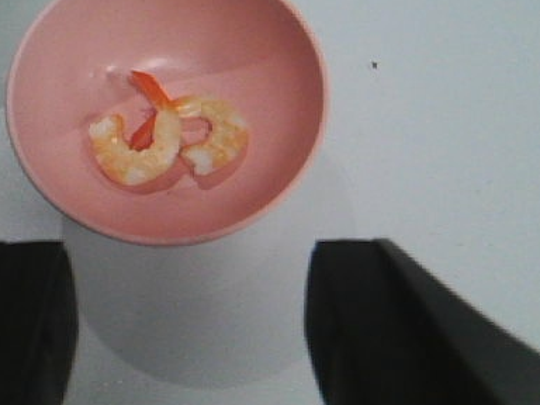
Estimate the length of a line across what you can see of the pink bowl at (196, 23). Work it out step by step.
Real size ≈ 13.1 cm
Edges: (7, 100), (326, 100)
Apparent size = 326 - 7 = 319 px
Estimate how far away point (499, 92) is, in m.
0.346
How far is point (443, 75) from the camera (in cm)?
35.1
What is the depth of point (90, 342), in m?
0.300
